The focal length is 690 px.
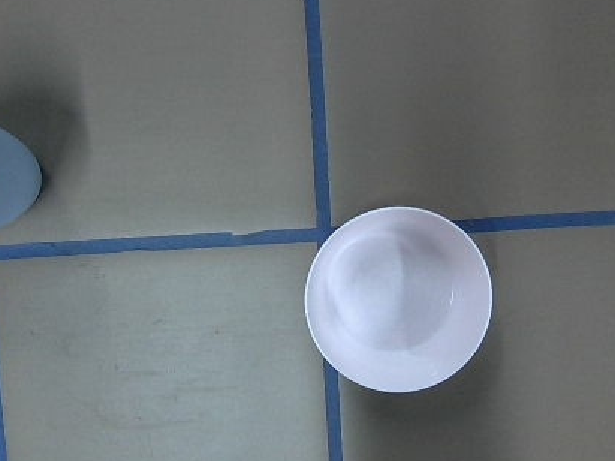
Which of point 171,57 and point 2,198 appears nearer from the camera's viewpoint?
point 2,198

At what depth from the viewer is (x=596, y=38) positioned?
0.470 m

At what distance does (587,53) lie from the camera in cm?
47.1

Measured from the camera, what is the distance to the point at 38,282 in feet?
1.620

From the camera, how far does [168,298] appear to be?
0.491m

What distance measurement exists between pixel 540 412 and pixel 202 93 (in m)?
0.328

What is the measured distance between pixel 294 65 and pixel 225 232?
0.125 m

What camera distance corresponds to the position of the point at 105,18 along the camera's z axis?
481 mm

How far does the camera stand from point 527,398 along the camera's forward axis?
48.7cm

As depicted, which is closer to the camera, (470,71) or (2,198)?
(2,198)

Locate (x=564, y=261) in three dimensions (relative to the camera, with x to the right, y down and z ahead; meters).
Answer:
(0.180, 0.022, 0.480)

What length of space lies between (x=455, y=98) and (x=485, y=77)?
25 mm

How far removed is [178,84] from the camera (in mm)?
482

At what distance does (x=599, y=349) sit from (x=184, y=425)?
0.986 feet

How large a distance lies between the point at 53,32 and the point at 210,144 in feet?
0.430

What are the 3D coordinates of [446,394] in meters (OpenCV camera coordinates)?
(0.099, 0.117, 0.488)

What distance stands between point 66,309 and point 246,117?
0.186 m

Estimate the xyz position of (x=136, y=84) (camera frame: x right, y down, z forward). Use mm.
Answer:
(-117, -100, 483)

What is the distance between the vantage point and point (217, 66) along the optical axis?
48.0 centimetres

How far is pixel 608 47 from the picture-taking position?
18.50 inches
